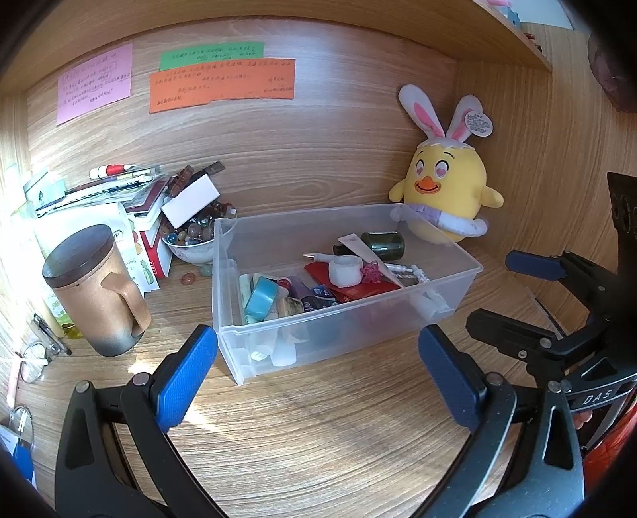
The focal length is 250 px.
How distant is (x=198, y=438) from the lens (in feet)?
0.448

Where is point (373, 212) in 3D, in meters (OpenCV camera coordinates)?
(0.074, -0.062, 0.323)

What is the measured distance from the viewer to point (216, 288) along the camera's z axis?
17.0cm

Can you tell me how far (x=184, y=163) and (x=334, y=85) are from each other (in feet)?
0.813

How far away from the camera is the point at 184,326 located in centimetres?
22.8

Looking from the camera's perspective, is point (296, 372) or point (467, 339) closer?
point (296, 372)

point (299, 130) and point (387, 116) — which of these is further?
point (387, 116)

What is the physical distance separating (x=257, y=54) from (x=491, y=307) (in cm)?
46.8

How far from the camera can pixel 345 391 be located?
187 mm

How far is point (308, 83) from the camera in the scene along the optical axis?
29.0cm

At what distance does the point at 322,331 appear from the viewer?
17.6 cm

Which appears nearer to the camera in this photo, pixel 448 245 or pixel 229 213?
pixel 448 245

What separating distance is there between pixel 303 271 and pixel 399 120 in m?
0.311

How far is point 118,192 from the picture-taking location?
0.604ft

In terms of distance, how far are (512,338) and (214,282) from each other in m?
0.197

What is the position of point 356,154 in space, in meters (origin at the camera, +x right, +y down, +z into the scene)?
(0.062, -0.174, 0.382)

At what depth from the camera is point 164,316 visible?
0.766 ft

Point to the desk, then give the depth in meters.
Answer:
(319, 438), 0.150 meters
